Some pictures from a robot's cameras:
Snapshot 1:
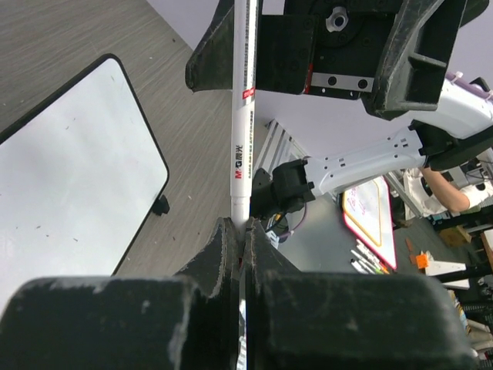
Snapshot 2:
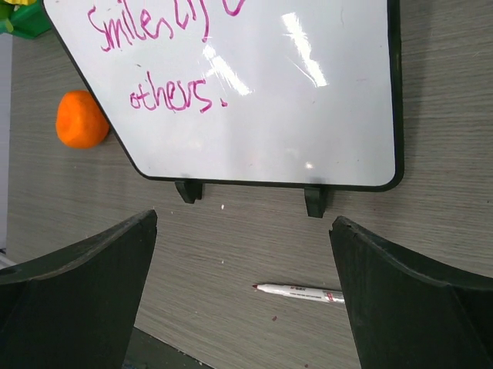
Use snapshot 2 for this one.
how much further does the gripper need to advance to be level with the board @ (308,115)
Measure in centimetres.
9.7 cm.
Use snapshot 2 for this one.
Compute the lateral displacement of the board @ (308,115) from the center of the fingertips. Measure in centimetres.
It comes to 4.6 cm right.
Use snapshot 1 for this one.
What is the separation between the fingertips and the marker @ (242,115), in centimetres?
Close to 5.2 cm.
